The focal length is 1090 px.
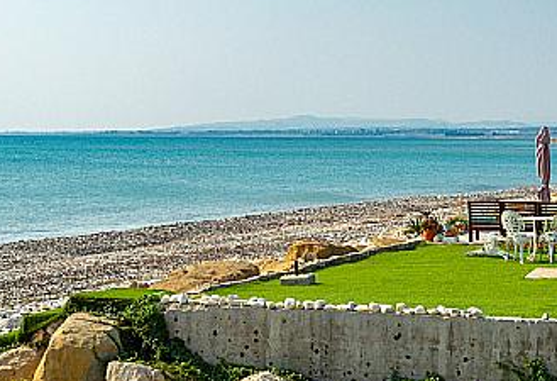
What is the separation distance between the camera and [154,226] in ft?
143

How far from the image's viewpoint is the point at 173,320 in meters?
13.7

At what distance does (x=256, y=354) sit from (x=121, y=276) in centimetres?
1405

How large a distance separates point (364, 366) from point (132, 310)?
10.5ft

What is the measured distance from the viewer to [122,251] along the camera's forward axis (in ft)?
111

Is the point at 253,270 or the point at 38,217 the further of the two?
the point at 38,217

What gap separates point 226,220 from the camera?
44.7m

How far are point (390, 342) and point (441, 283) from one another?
276cm

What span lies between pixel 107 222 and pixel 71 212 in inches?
234

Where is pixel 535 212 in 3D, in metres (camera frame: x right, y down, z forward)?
(4.69, 0.40, 19.73)

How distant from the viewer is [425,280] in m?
15.4

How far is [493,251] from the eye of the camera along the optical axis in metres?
18.1

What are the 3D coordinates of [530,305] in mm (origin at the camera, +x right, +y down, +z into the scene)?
(3005, 1372, 12918)

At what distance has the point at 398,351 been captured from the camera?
1245cm

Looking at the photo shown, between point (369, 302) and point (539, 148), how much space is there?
10.3 meters

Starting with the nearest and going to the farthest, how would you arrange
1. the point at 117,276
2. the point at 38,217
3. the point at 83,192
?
1. the point at 117,276
2. the point at 38,217
3. the point at 83,192

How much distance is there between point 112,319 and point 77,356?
113cm

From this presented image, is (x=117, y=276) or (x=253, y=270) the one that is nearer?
(x=253, y=270)

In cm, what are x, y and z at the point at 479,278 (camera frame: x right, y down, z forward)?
(287, 125, 1545)

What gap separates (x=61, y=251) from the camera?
1340 inches

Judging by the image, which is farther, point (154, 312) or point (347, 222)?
point (347, 222)

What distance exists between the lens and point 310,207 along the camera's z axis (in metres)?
54.3

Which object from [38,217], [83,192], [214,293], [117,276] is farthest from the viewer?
[83,192]
